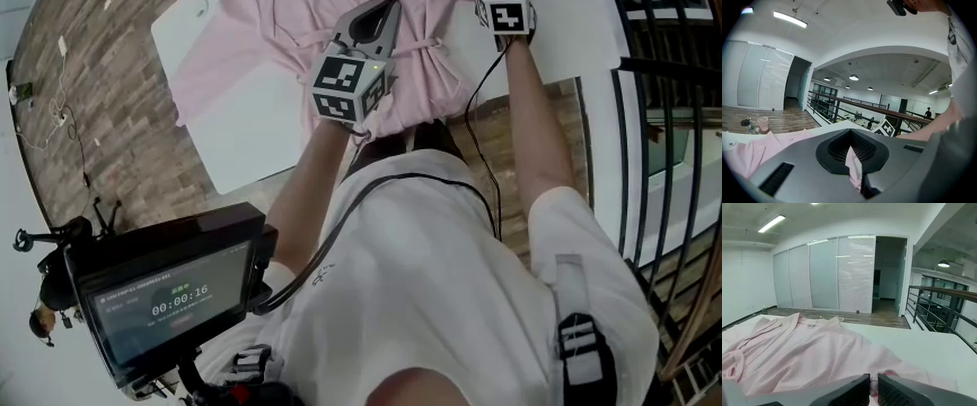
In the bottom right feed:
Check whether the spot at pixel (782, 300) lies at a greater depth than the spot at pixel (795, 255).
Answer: yep
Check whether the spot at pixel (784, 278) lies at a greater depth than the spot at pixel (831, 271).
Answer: yep
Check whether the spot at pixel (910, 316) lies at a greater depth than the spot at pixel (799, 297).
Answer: nope
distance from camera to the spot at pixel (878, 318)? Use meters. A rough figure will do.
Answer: 2.8 m
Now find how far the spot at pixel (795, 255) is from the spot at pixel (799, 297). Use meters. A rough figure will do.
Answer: 1.6 m
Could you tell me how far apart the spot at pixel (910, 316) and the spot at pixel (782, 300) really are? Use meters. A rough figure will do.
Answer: 5.1 m
